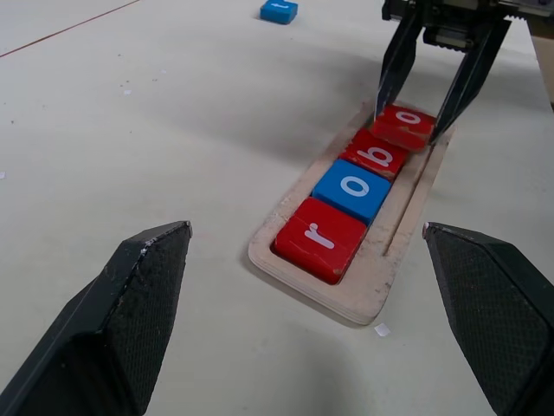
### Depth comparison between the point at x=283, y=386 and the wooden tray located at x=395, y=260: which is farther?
The wooden tray located at x=395, y=260.

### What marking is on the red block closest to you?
It has a white lowercase letter 'r' on it.

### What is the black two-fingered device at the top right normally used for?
Grasping and moving objects.

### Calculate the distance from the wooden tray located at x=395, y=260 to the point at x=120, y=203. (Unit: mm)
129 millimeters.

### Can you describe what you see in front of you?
On a pale, slightly speckled table there is a wooden tray holding a row of red and blue lettered blocks. Another black gripper is at the far end of the tray, with its fingers around a red block. One more blue block sits farther back on the table.

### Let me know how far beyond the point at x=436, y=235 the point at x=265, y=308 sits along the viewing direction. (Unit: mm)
37 millimeters.

